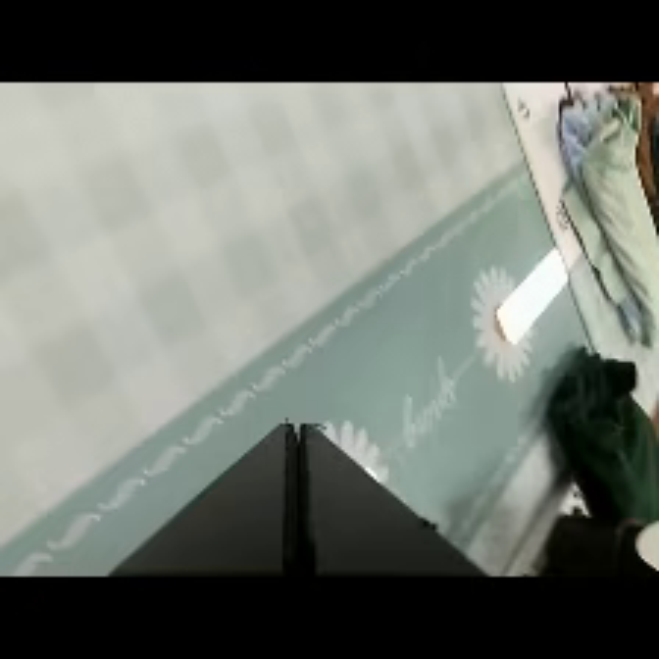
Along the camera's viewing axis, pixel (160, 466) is 434 millimetres out.
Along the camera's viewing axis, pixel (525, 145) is 834 millimetres out.
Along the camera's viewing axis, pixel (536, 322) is 788 millimetres out.
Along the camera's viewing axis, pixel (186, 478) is 446 millimetres out.
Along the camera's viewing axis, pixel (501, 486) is 685 millimetres out.
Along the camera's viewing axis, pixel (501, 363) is 723 millimetres out.
